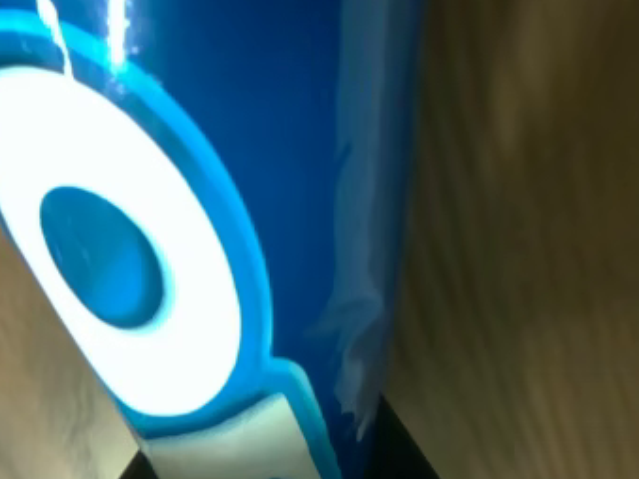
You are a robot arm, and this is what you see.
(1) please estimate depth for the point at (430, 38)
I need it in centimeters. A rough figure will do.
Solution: Roughly 10 centimeters.
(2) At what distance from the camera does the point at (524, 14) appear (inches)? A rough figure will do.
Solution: About 4 inches.
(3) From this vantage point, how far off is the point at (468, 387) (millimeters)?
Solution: 146 millimeters or so.
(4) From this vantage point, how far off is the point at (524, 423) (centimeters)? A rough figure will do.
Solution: The point at (524, 423) sits about 16 centimeters away.
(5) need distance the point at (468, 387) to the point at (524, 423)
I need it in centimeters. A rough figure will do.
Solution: ~2 centimeters
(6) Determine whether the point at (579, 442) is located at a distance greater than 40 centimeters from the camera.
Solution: No
